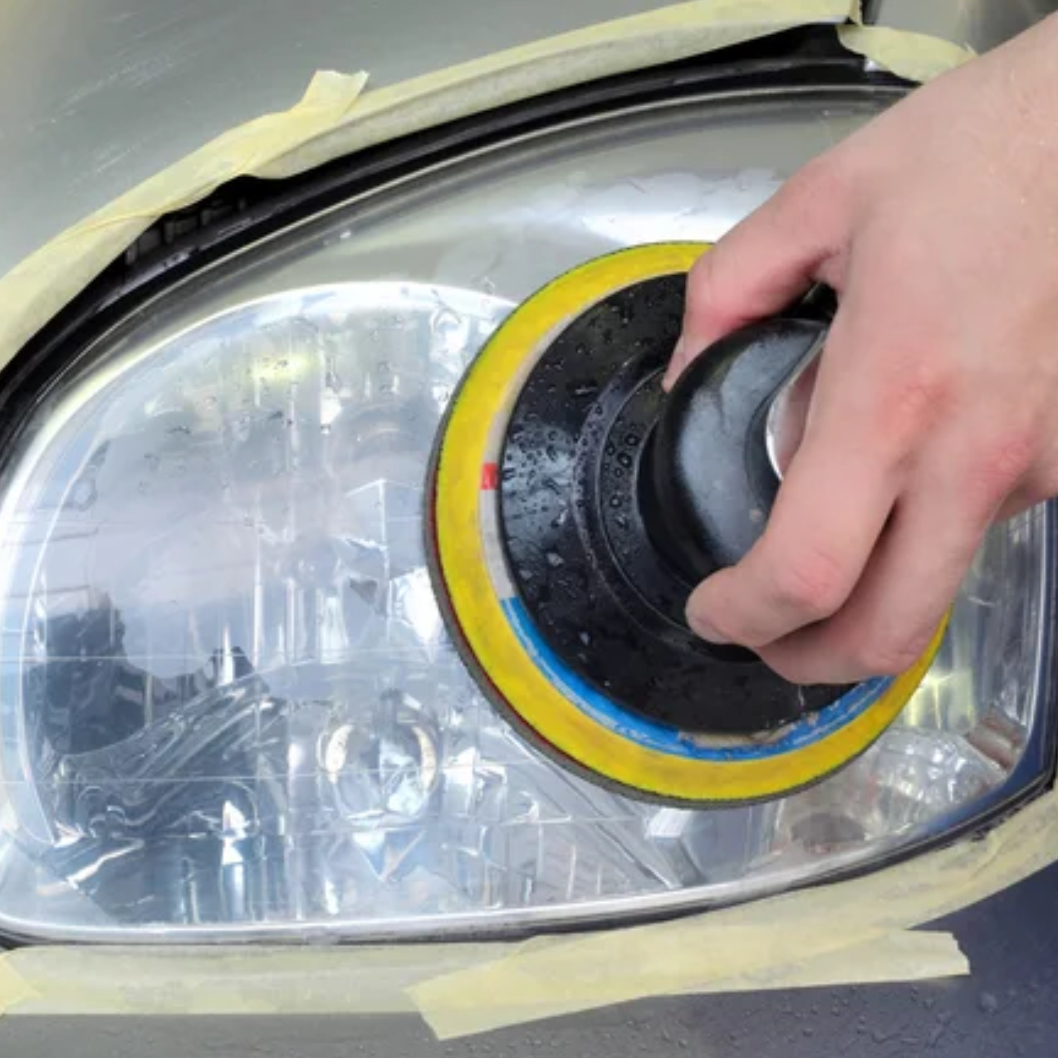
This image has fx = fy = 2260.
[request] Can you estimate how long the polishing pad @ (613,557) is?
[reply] Roughly 142 mm.
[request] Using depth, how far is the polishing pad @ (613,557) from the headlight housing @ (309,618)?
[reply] Roughly 86 mm.
